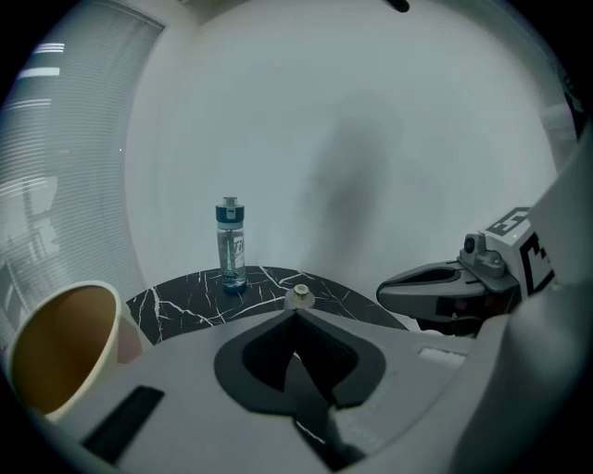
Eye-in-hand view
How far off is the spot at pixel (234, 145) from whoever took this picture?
54 centimetres.
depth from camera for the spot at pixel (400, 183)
43 centimetres.
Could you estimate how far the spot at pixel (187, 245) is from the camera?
79 centimetres.
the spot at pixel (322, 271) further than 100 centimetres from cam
No.
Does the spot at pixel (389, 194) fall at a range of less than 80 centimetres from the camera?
Yes.
